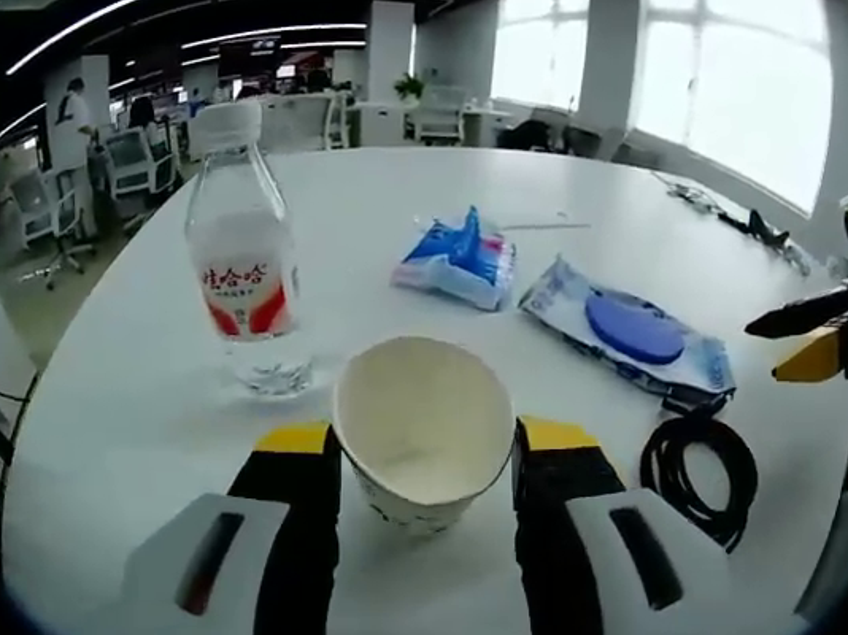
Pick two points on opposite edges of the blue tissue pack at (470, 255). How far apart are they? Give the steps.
True span ≈ 10.9 cm
Endpoints: (419, 241), (513, 268)
Span in the image = √((513 − 419)² + (268 − 241)²) = 98 px
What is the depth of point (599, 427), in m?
0.188
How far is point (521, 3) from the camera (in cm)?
295.8
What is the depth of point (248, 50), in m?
2.270
